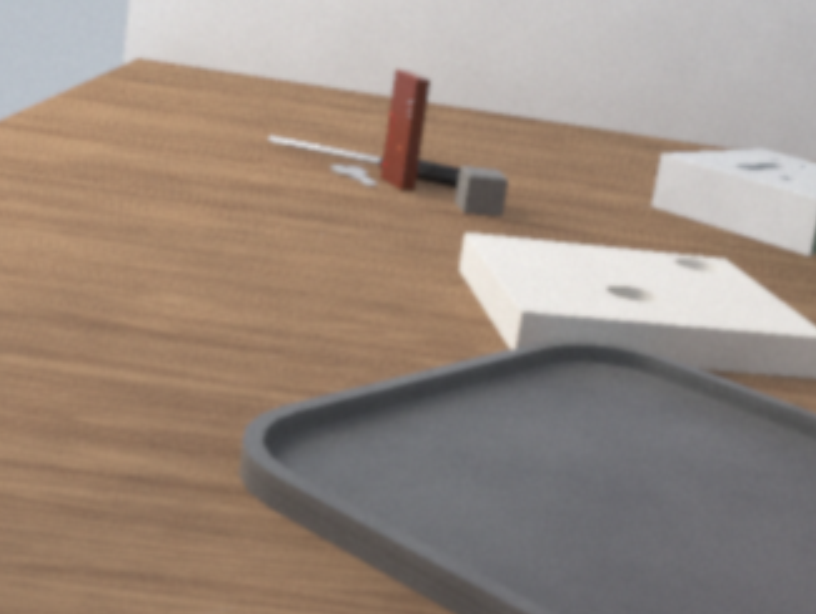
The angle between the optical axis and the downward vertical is 73°.
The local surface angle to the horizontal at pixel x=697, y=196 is 90°.
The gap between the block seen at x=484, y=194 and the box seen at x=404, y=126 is 3.0 cm.
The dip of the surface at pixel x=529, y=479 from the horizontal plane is 0°.
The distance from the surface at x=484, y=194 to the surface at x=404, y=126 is 7.0 cm.
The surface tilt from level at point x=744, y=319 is 1°.
